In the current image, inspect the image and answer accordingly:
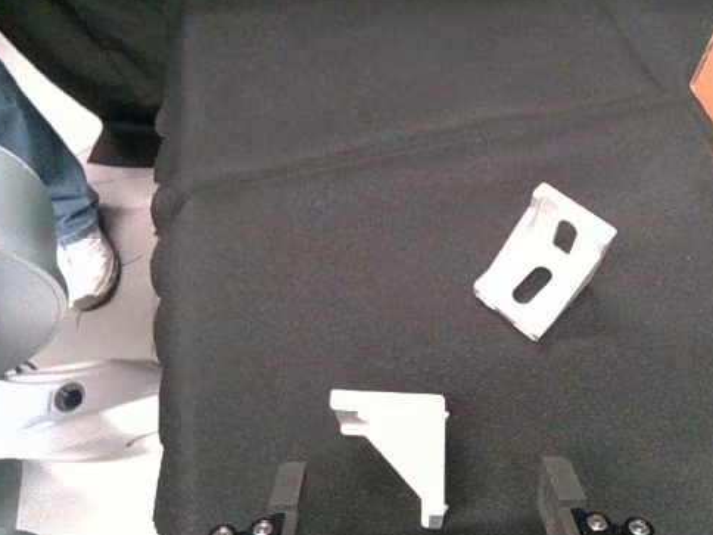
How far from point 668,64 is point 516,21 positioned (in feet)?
0.29

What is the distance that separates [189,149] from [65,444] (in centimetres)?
41.0

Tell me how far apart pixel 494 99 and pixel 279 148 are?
11.7 centimetres

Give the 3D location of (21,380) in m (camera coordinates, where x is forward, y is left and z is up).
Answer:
(0.692, 0.394, -0.134)

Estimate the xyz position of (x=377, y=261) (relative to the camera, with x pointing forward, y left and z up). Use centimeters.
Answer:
(26.5, -1.0, 0.3)

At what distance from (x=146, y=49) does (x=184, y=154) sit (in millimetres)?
892

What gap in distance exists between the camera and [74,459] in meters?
0.54

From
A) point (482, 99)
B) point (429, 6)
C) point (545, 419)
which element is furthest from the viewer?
point (429, 6)

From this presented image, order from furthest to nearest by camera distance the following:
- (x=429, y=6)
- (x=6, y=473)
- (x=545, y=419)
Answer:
(x=6, y=473) → (x=429, y=6) → (x=545, y=419)

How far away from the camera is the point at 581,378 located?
0.23 m

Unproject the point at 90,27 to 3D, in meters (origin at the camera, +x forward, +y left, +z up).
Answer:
(1.041, 0.468, 0.424)

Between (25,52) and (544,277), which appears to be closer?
(544,277)

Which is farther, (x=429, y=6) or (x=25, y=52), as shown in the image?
(x=25, y=52)

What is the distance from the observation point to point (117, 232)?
3.401 ft

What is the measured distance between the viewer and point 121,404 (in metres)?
0.64

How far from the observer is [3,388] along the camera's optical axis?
0.68m

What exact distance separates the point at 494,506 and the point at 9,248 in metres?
0.25

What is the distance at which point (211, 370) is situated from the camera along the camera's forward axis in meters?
0.25

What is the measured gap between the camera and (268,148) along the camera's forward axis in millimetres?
304

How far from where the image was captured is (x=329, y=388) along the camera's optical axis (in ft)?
0.78

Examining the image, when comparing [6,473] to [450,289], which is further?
[6,473]

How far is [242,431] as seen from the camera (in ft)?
0.77

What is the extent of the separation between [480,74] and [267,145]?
0.12 metres
